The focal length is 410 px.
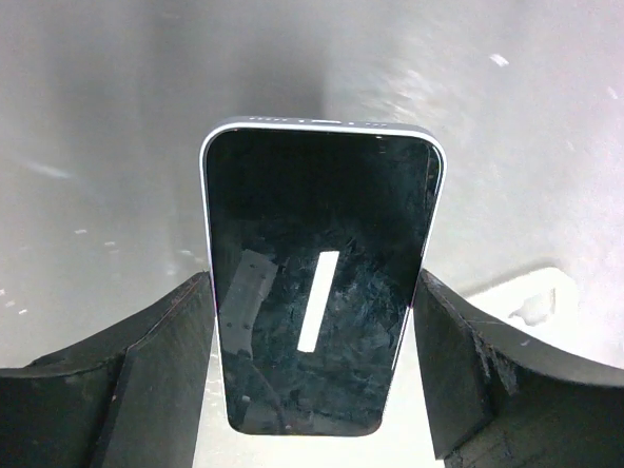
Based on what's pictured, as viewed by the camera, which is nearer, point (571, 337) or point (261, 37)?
point (261, 37)

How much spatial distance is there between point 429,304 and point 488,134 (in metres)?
0.099

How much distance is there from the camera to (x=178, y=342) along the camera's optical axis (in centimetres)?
10.5

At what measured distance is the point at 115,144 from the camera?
6.15 inches

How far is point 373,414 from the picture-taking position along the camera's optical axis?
6.74 inches

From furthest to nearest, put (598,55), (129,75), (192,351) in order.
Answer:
(598,55)
(129,75)
(192,351)

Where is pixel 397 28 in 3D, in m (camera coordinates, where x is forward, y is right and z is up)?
(0.157, 0.033, 0.079)

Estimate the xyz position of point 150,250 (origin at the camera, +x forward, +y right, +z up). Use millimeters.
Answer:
(179, -70, -7)

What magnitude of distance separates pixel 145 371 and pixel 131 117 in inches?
4.10

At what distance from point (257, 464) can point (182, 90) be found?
226mm

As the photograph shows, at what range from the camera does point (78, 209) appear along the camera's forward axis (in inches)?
6.49

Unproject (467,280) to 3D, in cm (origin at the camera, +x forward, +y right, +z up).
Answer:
(22.2, 8.4, -2.5)

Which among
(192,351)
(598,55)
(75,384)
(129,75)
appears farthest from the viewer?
(598,55)

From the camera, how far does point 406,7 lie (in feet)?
0.504

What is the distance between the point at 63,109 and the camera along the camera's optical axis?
5.80 inches

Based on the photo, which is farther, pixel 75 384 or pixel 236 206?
pixel 236 206

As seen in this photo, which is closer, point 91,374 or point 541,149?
point 91,374

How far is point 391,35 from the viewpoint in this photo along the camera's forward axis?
0.516 feet

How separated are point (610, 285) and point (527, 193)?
0.325 feet

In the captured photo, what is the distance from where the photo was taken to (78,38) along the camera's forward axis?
0.454ft

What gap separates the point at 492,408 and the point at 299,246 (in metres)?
0.070

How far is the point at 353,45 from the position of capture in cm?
15.6
